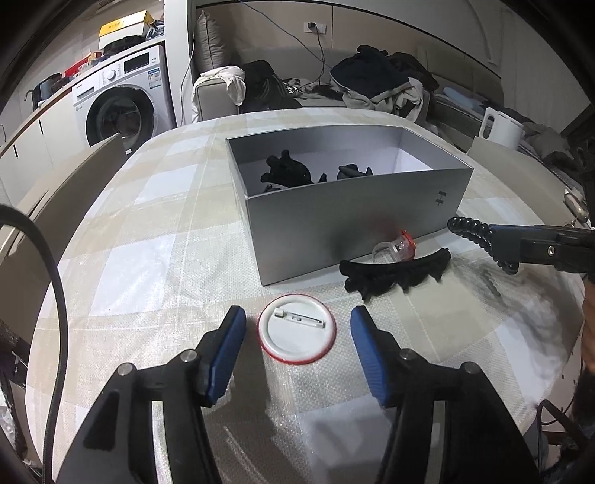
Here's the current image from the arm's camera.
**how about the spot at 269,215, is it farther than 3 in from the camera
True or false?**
True

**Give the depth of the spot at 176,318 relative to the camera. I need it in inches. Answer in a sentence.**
The spot at 176,318 is at a depth of 4.8 in.

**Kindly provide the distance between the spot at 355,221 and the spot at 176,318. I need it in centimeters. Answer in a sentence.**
Measured in 3D, the distance from the spot at 355,221 to the spot at 176,318 is 12.3 cm.

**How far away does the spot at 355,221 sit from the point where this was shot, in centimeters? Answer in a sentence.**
The camera sees the spot at 355,221 at a depth of 13.1 cm.

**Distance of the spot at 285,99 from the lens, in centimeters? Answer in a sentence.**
The spot at 285,99 is at a depth of 93.9 cm.

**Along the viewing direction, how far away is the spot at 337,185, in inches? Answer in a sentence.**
Relative to the camera, the spot at 337,185 sits at a depth of 4.3 in.

